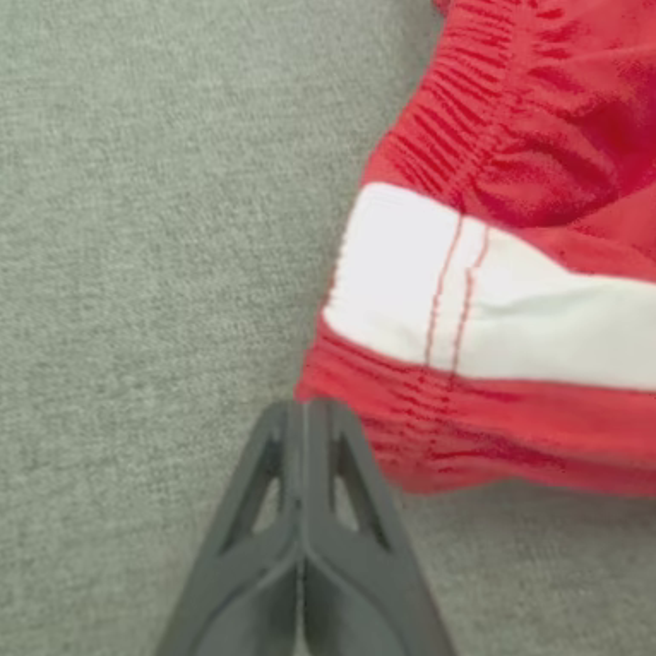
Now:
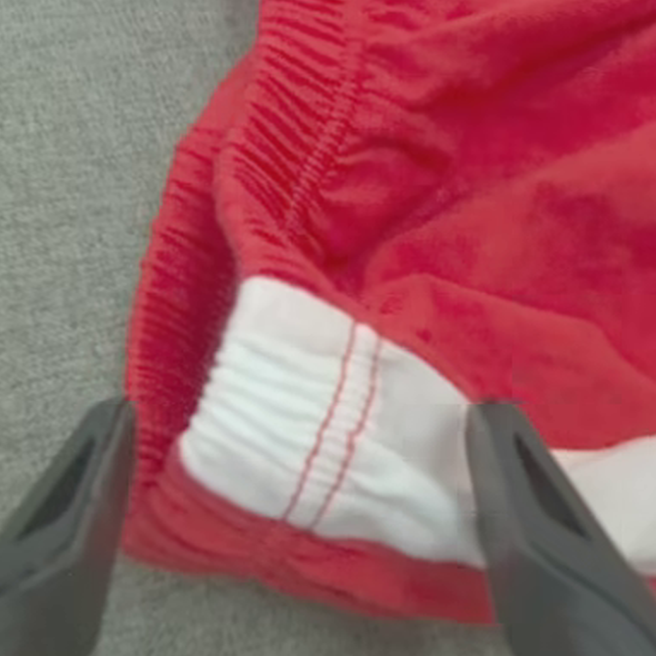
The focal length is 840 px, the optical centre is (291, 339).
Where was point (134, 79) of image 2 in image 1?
[348, 175]
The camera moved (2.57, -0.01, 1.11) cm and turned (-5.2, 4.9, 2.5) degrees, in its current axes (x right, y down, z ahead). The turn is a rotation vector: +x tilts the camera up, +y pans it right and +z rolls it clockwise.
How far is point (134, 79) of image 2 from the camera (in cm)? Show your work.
Same point in image 1: (348, 175)
Lens distortion: small
With the camera's turn undone = (348, 175) rotated by (5.2, -4.9, -2.5) degrees = (267, 94)
Shift in x = 267 - 134 = 133 px
Pixels from centre = 267 - 291 = -24 px
Depth = (focal length * move right - pixels from centre * move ahead) / shift = (840 * 2.57 - (-24) * 1.11) / 133 = (2158.8 - (-26.64)) / 133 = 2185.44 / 133 = 16.4 cm
